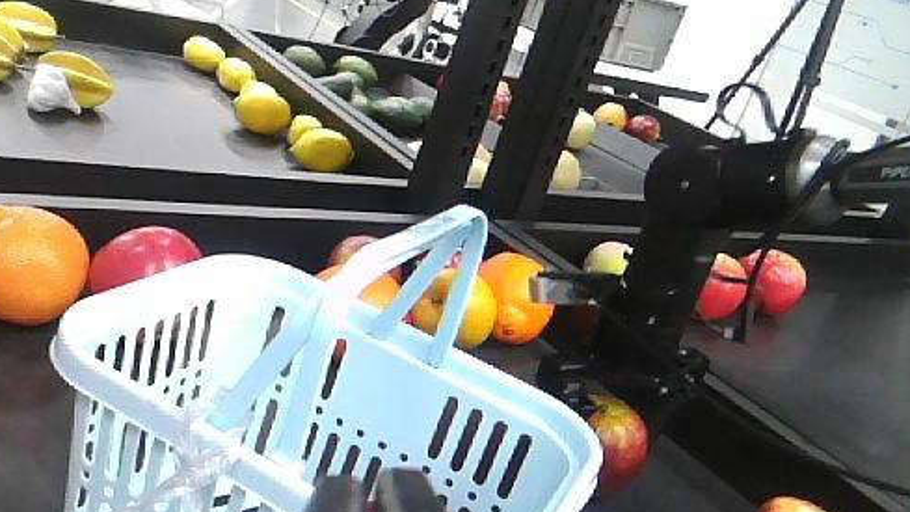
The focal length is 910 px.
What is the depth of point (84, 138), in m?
1.11
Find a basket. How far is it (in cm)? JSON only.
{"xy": [246, 324], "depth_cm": 59.8}
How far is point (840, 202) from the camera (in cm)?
55.3
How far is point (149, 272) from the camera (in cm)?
71.3
